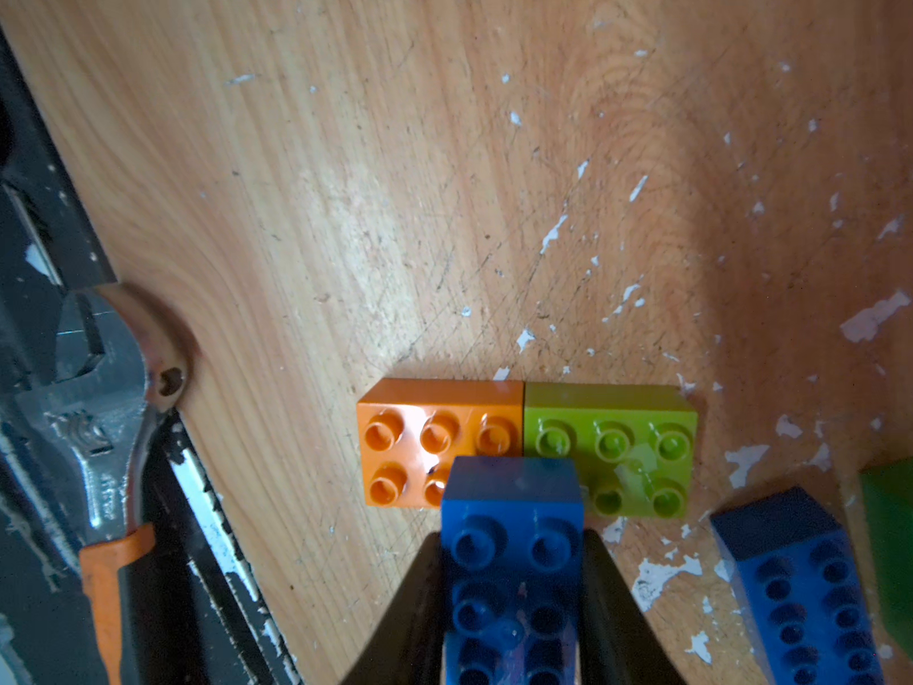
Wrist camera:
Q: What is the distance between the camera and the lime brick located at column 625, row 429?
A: about 10.8 cm
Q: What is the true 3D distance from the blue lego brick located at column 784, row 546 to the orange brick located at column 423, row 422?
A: about 11.1 cm
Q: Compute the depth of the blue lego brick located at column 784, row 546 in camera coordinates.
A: about 11.2 cm
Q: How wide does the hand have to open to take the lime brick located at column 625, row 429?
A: about 4.7 cm
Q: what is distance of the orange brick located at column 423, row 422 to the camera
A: about 11.1 cm
